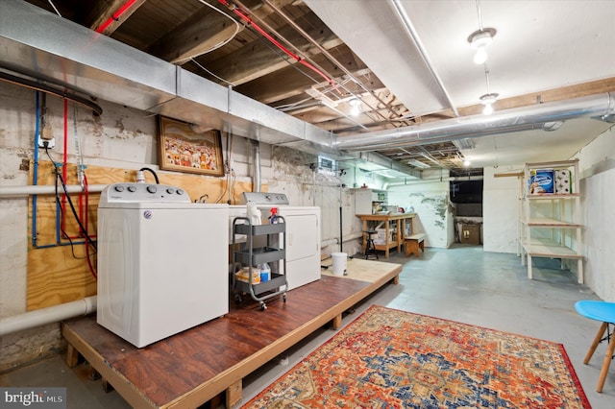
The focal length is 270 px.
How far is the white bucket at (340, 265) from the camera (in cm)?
377.1
